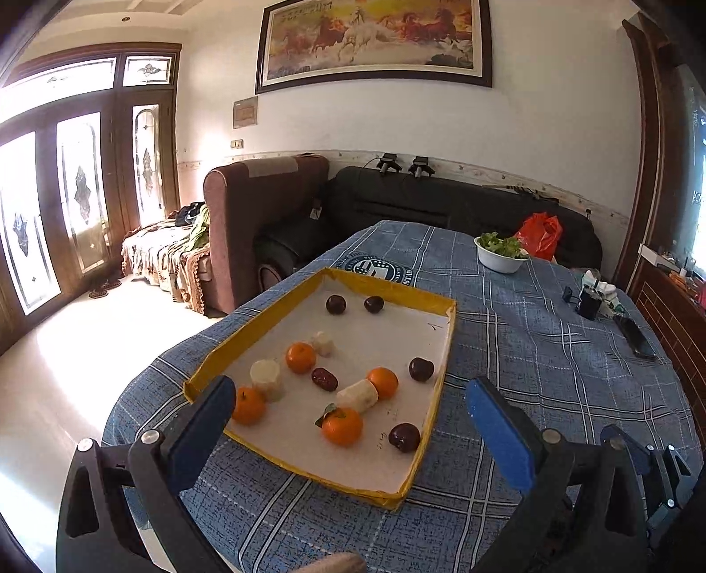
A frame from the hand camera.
Estimate how far from the lens the spot at 433,519 is. Answer in centimetres. -> Approx. 15.3 centimeters
The wrinkled red date at 324,379 and the shallow yellow-rimmed tray at 388,285: which of them is farther from the lens? -> The shallow yellow-rimmed tray
Which is farther away in this picture, the blue plaid cloth at 552,362 or the leafy orange at 342,425? -> The blue plaid cloth
Could you work out the distance between the blue plaid cloth at 552,362 and the shallow yellow-rimmed tray at 388,285? Answer in centimetres. -> Approx. 29.3 centimeters
Please identify which of the spot at 185,178 and the spot at 407,421 is nearest the camera. -> The spot at 407,421
How far back from the lens is the spot at 315,173? Answer in centimetres. -> Approx. 176.1 centimeters
Depth estimate for the spot at 362,144, please. Answer in centimetres. -> Approx. 178.2 centimeters
What's farther from the viewpoint: the spot at 174,408 or the spot at 337,148? -> The spot at 337,148
